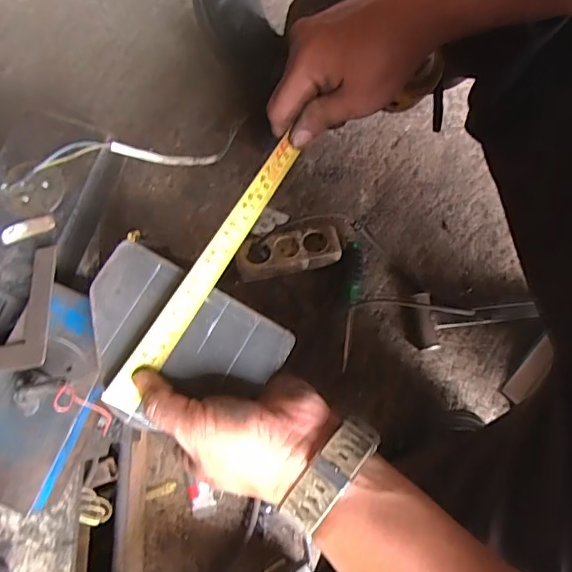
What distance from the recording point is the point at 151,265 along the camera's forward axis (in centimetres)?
34.6

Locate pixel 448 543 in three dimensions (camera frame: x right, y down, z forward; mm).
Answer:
(88, 140, 263)

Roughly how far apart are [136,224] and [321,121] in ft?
1.643

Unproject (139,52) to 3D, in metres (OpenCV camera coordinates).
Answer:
(-0.263, -0.417, 0.866)

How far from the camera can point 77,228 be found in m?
0.430

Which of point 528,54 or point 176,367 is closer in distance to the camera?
point 176,367

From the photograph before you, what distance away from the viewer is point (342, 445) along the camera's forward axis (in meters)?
0.286

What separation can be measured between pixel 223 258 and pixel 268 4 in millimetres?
756

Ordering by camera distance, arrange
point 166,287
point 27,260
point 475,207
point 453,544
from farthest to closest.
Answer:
1. point 475,207
2. point 27,260
3. point 166,287
4. point 453,544

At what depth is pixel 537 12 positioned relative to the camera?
1.037 ft

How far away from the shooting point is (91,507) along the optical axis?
0.542 meters

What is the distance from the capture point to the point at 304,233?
74.5 cm

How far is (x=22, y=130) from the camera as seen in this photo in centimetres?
44.5

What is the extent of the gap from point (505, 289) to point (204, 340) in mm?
574

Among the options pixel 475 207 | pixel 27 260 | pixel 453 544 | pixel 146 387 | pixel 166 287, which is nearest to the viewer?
pixel 453 544

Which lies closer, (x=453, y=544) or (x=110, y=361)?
(x=453, y=544)

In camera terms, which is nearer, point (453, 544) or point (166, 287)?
point (453, 544)

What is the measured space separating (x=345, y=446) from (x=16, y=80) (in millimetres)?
859

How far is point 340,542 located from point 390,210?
605 millimetres

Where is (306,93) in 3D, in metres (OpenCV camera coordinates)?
(0.014, -0.135, 0.339)

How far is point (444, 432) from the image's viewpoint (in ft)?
1.980

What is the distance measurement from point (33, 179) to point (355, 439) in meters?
0.355

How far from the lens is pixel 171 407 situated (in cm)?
29.6
